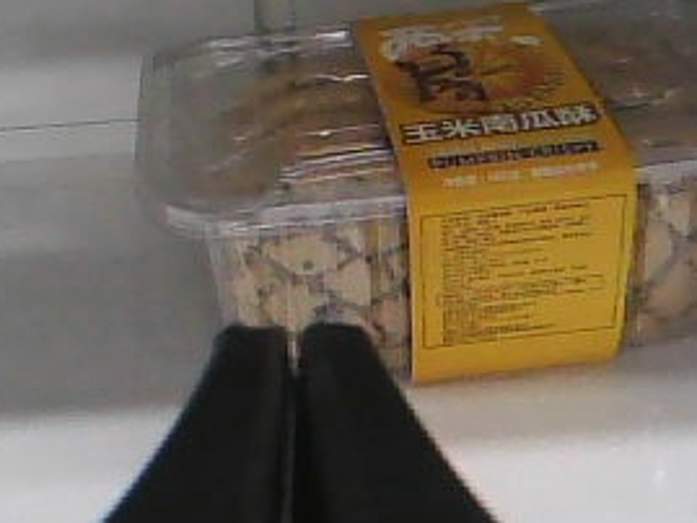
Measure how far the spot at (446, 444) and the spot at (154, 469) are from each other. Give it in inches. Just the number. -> 14.0
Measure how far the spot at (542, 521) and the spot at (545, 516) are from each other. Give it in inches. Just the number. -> 0.1
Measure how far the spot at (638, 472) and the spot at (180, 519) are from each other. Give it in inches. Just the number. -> 14.1
